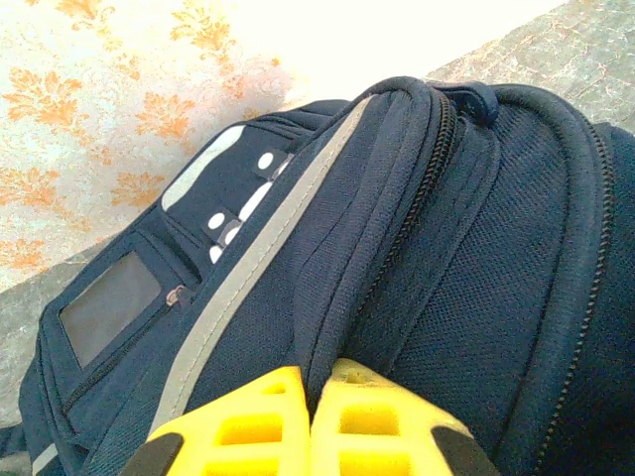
Question: how much farther is the surface at column 256, row 260 compared to the surface at column 383, row 381
Use mm. Just the number.
Answer: 40

Question: Need depth of the surface at column 221, row 438 from the camera. Use mm. Just the number.
Answer: 63

Question: Give me the depth of the surface at column 482, row 363. Use mm. Just the number.
Answer: 92

